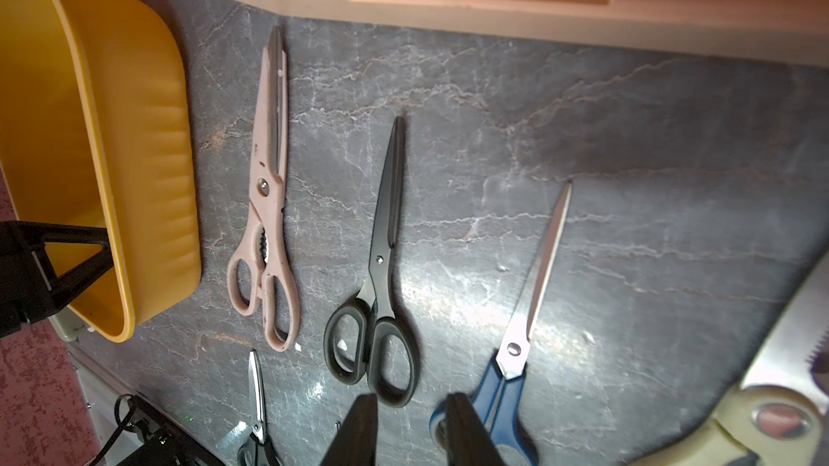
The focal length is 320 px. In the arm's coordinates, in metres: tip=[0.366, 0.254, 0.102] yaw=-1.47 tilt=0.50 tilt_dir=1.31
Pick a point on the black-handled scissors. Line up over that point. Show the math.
Black-handled scissors: at (370, 306)
Where the gripper would land: (483, 291)
Error right in the picture ≈ -0.071 m
Error up in the picture ≈ -0.023 m
Picture right, in the arm's axes = (cos(yaw), sin(yaw)) = (cos(-1.47), sin(-1.47)) = (0.101, -0.995)
Picture up, in the arm's axes = (-sin(yaw), cos(yaw)) = (0.995, 0.101)
Move = error right × picture right + error up × picture up = -0.071 × (0.101, -0.995) + (-0.023) × (0.995, 0.101) = (-0.030, 0.068) m
Goal = tip + move = (0.366, 0.254) + (-0.030, 0.068) = (0.336, 0.322) m
Length of the move = √((-0.030)² + 0.068²) = 0.074 m
Already lined up (within 0.02 m)? 0.074 ≥ 0.02, so no
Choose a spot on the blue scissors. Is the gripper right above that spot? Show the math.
Blue scissors: at (497, 396)
Where the gripper would land: (483, 291)
Error right in the picture ≈ 0.013 m
Error up in the picture ≈ -0.057 m
Picture right, in the arm's axes = (cos(yaw), sin(yaw)) = (cos(-1.47), sin(-1.47)) = (0.101, -0.995)
Picture up, in the arm's axes = (-sin(yaw), cos(yaw)) = (0.995, 0.101)
Move = error right × picture right + error up × picture up = 0.013 × (0.101, -0.995) + (-0.057) × (0.995, 0.101) = (-0.055, -0.019) m
Goal = tip + move = (0.366, 0.254) + (-0.055, -0.019) = (0.311, 0.235) m
Length of the move = √((-0.055)² + (-0.019)²) = 0.058 m
Lined up (within 0.02 m)? 0.058 ≥ 0.02, so no
